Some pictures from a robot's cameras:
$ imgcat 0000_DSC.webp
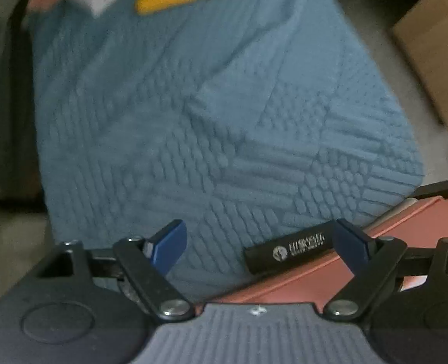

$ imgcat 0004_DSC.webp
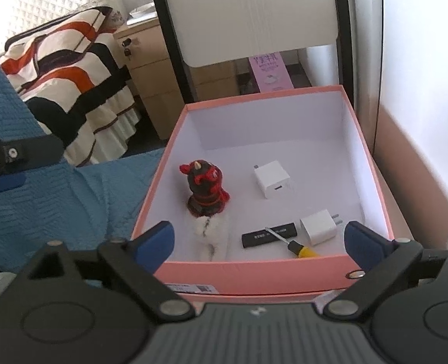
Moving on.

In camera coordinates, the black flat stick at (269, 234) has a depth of 42.3 cm.
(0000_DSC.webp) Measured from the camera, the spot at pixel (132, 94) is 25.4 cm away.
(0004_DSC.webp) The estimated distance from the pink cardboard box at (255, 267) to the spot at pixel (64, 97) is 81.7 cm.
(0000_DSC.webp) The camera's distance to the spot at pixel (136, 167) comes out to 24.4 cm.
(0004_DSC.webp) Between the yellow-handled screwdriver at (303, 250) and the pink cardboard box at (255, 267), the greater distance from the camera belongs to the yellow-handled screwdriver.
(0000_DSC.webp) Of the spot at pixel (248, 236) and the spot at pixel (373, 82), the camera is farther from the spot at pixel (373, 82).
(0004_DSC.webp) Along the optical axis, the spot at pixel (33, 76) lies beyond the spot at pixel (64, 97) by 16.9 cm.
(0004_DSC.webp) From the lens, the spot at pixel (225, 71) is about 108.5 cm away.
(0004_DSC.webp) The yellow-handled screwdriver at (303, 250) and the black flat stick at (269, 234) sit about 6.2 cm from each other.
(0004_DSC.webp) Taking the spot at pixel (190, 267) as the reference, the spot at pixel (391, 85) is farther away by 6.4 cm.
